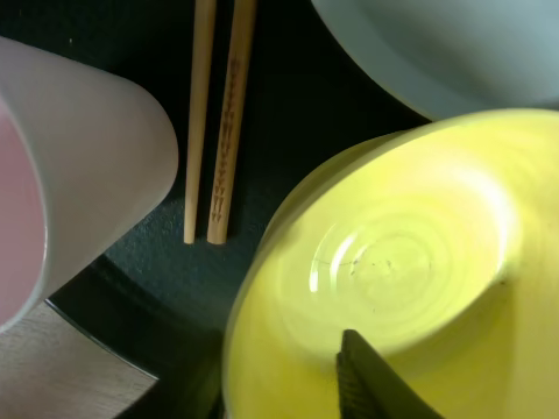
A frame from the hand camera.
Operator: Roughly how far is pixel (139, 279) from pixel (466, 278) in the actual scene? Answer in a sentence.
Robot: I'd say 14.3 centimeters.
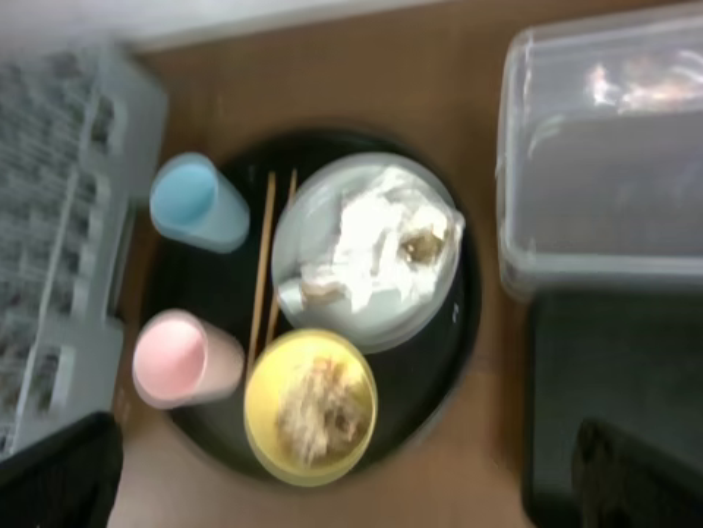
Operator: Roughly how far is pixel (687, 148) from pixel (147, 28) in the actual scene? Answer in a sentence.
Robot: I'd say 65.7 centimeters.
